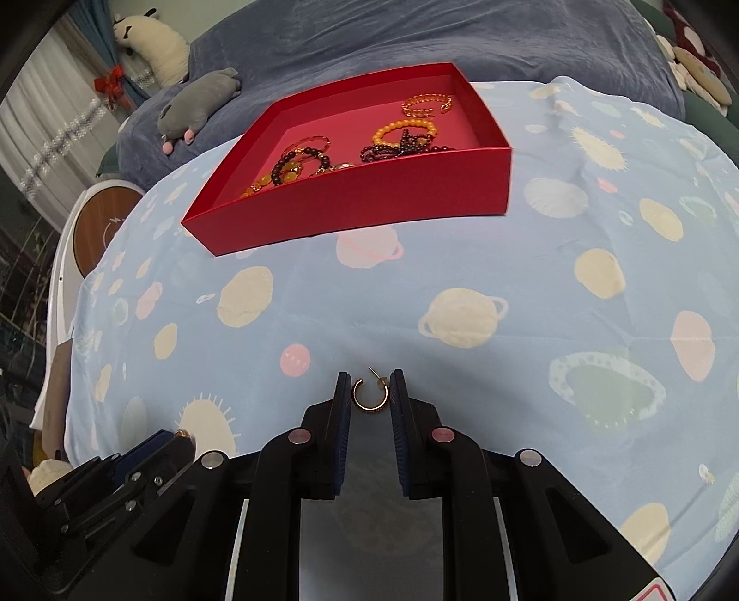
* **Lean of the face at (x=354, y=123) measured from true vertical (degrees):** 88
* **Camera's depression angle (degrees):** 55
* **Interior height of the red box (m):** 0.047
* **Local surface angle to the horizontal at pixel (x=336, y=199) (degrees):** 89
